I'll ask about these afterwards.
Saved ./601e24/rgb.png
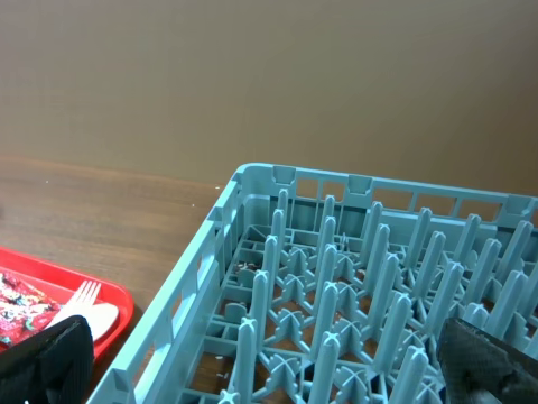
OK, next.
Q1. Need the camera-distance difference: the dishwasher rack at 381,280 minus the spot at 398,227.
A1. My estimate is -11.4 centimeters.

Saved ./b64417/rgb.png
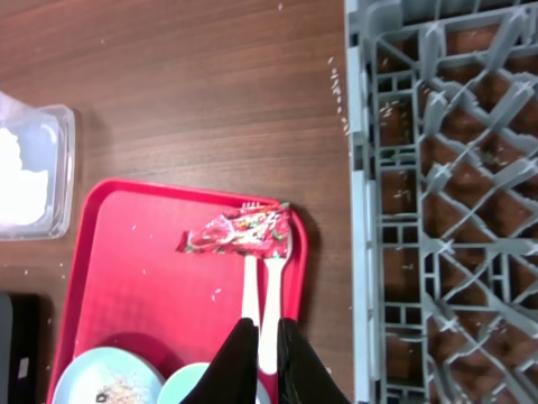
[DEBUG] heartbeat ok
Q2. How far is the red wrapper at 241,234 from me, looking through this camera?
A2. It's roughly 38.2 centimeters from the lens.

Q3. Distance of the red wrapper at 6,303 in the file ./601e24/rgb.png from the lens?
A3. It's about 33.2 centimeters away.

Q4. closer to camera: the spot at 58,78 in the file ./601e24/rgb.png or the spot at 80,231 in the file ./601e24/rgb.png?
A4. The spot at 80,231 in the file ./601e24/rgb.png, I think.

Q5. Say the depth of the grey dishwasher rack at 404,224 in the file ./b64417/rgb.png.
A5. About 32.9 centimeters.

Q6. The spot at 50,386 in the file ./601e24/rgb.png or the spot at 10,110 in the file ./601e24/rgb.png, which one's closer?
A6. Should be the spot at 50,386 in the file ./601e24/rgb.png.

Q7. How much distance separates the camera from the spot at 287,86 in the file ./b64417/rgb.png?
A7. Approximately 40.0 centimeters.

